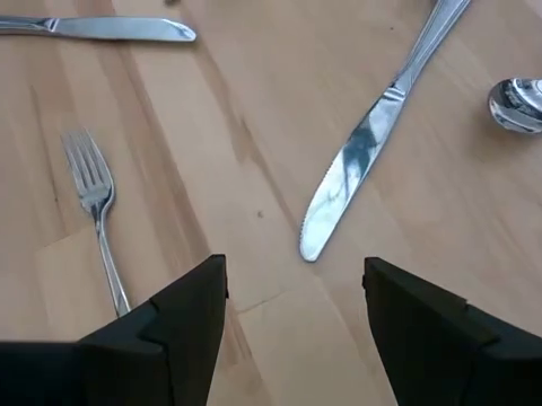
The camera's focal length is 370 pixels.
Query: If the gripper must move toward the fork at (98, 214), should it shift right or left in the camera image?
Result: left
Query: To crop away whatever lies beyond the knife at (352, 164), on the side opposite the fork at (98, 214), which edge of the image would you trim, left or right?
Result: right
